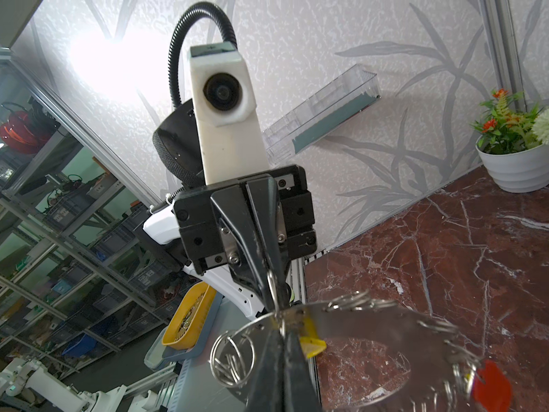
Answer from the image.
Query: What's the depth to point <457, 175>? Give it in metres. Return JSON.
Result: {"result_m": 0.72}
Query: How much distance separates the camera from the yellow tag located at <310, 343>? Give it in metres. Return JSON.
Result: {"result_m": 0.11}
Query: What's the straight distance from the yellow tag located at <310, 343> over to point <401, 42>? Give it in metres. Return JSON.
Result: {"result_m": 0.71}
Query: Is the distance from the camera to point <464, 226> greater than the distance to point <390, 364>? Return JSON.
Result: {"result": true}
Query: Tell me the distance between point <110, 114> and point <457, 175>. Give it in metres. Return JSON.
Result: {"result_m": 1.06}
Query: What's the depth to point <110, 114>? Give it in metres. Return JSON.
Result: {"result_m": 0.68}
